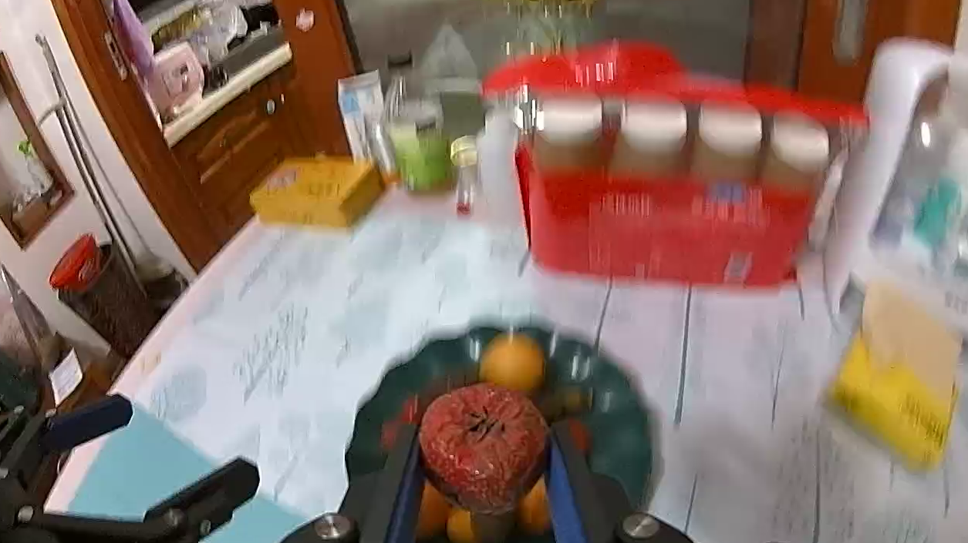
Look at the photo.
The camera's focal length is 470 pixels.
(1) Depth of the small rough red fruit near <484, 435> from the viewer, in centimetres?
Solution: about 10.6 cm
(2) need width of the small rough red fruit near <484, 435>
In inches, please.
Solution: about 1.2 in
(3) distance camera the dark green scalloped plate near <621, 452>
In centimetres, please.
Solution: about 34.2 cm
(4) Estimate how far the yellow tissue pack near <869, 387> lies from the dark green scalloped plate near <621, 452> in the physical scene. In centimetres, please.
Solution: about 22.5 cm
